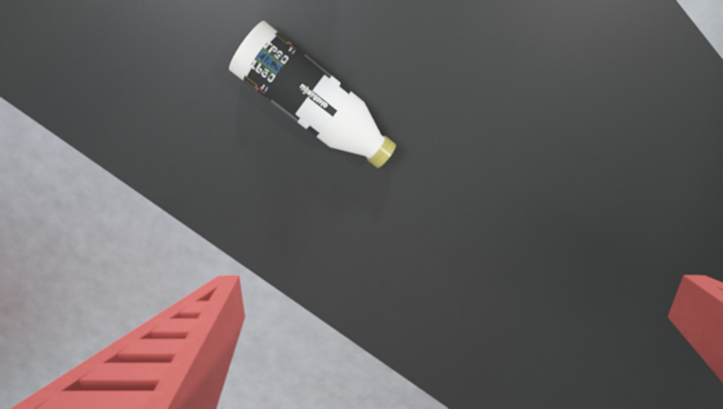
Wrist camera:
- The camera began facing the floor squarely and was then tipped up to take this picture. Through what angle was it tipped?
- 23°.
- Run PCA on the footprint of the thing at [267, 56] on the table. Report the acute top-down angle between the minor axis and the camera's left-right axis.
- 53°.
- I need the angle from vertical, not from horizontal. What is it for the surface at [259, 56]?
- 79°.
